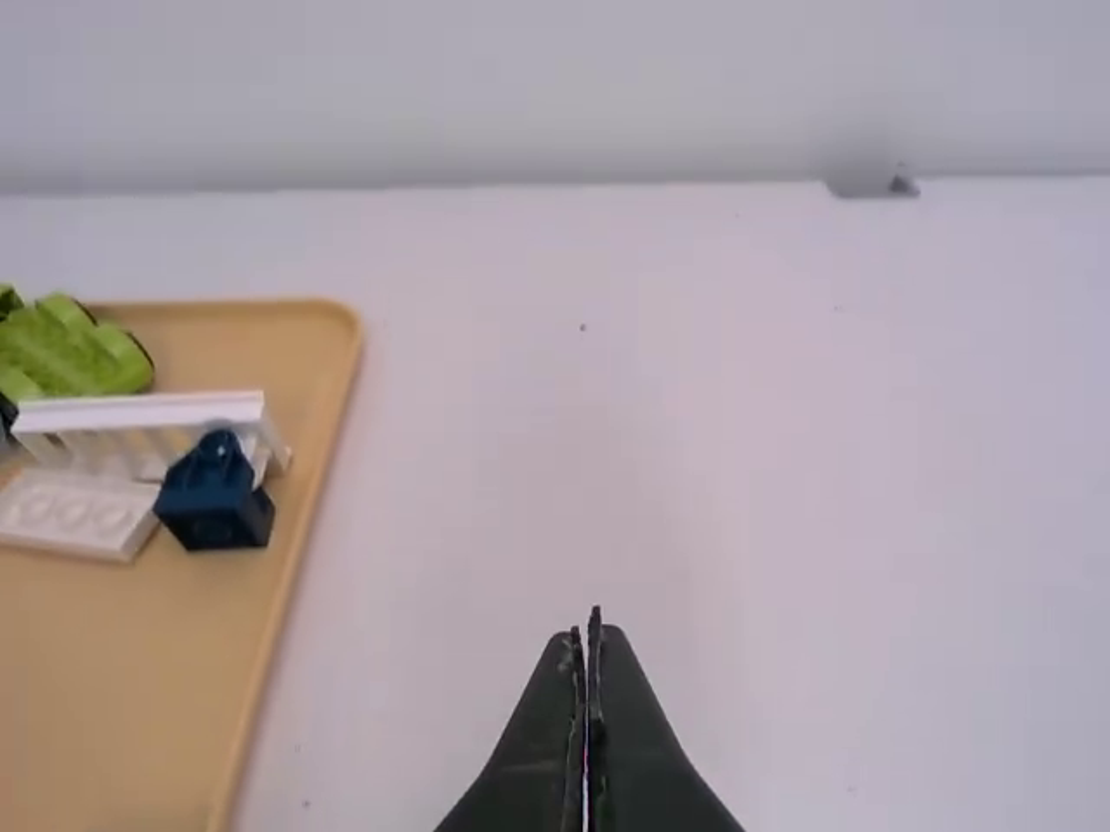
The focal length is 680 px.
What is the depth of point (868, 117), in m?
0.51
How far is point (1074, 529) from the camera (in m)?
0.28
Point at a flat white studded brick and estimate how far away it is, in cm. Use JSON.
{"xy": [71, 513], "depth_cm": 26.8}
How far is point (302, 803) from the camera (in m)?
0.21
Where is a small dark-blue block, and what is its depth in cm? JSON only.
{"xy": [215, 496], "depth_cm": 25.0}
